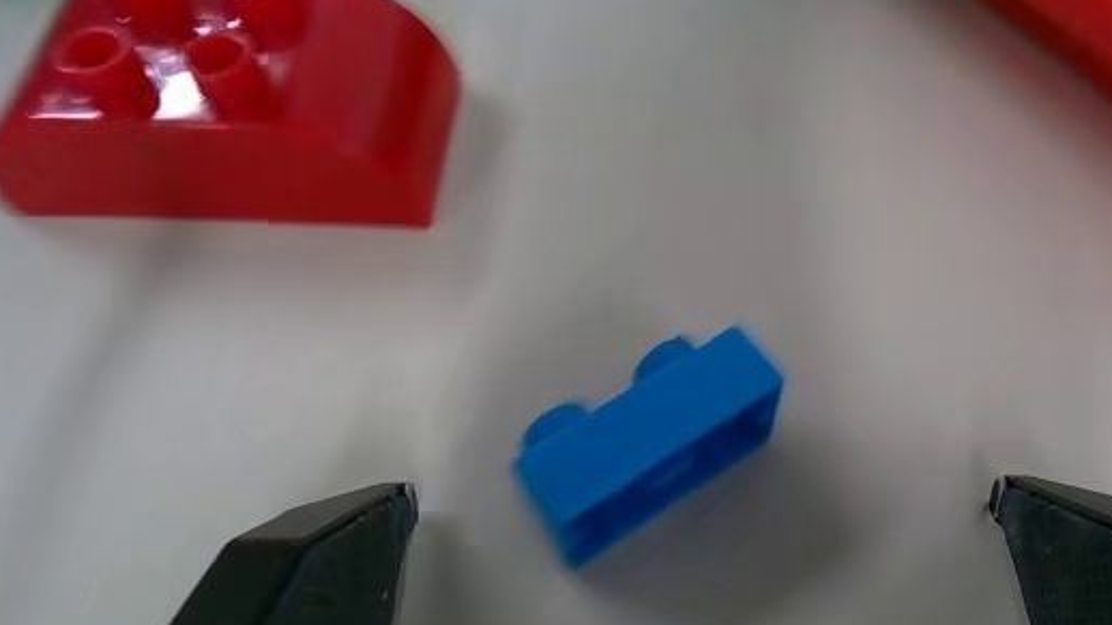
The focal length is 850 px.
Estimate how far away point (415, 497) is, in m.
0.102
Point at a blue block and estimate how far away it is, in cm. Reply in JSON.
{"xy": [649, 443], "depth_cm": 9.0}
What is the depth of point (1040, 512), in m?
0.090
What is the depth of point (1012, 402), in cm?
11.3
